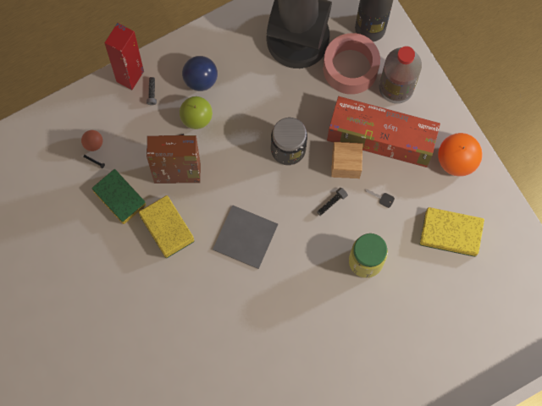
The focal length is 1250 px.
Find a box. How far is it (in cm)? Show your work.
Pixel: (384, 131)
Opposite edges: (332, 118), (433, 145)
Apparent size = sqrt((433 - 332)^2 + (145 - 118)^2) = 105 px
Physical size: about 19.0 cm
Depth = focal length * physical size / apparent size = 1250 * 19.0 / 105 = 226.2 cm
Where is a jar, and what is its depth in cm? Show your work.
Pixel: (367, 255)
Opposite edges: (351, 248), (384, 262)
Apparent size = sqrt((384 - 351)^2 + (262 - 248)^2) = 36 px
Physical size: about 6.2 cm
Depth = focal length * physical size / apparent size = 1250 * 6.2 / 36 = 215.3 cm
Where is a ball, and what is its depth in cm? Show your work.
Pixel: (200, 73)
Opposite edges: (182, 73), (217, 73)
Apparent size = 217 - 182 = 35 px
Physical size: about 6.4 cm
Depth = focal length * physical size / apparent size = 1250 * 6.4 / 35 = 228.6 cm
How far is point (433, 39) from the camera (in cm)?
341.2
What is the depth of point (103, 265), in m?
2.282
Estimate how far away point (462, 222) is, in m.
2.282
